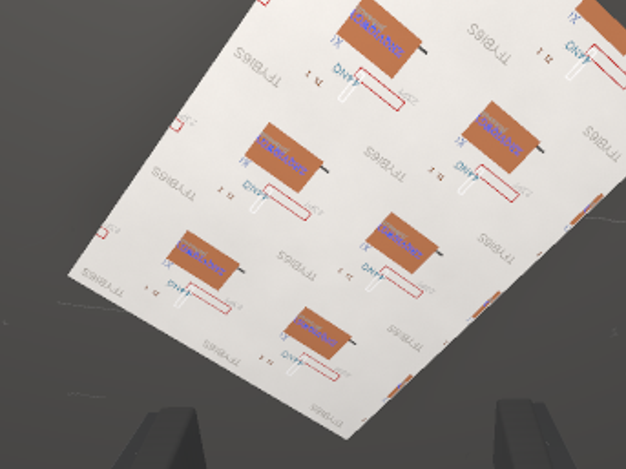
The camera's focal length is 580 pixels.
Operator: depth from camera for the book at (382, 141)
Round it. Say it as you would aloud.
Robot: Ten inches
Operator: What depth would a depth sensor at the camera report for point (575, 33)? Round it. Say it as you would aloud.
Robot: Eight inches
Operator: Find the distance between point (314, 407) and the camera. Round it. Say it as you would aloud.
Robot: Thirteen inches
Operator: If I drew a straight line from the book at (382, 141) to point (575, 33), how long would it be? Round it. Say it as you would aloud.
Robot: Four inches
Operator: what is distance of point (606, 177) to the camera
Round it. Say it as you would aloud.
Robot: Nine inches
